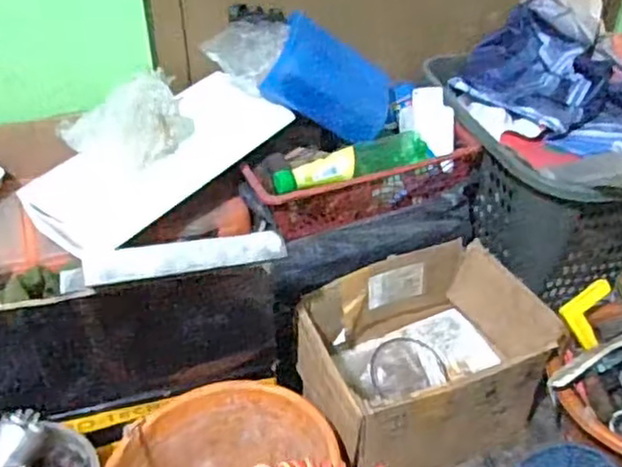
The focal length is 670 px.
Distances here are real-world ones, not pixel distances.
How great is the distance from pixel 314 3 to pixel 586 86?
452 mm

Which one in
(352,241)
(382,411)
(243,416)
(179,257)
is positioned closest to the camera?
(179,257)

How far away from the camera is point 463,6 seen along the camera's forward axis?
1.125m

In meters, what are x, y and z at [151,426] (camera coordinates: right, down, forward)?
(-0.184, 0.225, 0.798)

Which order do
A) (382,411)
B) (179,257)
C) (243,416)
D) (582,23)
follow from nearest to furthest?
(179,257) → (382,411) → (243,416) → (582,23)

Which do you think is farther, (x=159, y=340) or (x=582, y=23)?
(x=582, y=23)

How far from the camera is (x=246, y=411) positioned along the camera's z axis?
84.9cm

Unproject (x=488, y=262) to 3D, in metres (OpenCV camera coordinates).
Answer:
(0.251, 0.041, 0.930)

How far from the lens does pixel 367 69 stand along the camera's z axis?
98.5 centimetres

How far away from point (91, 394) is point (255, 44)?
1.649 feet

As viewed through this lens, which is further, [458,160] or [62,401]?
[458,160]

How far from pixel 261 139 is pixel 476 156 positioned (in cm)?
30.6

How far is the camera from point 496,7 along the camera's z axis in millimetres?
1139

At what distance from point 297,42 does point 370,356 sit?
445 millimetres

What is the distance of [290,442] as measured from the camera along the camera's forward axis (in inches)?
33.23

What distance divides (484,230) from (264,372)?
16.40 inches

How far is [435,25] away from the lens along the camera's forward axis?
112.8 centimetres

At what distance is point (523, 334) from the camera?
0.888m

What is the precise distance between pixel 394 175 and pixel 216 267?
35.9cm

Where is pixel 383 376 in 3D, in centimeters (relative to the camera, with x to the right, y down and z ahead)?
(10.4, 20.4, 95.0)

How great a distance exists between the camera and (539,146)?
3.208ft

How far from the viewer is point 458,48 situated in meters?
1.161

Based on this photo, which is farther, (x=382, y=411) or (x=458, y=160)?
(x=458, y=160)
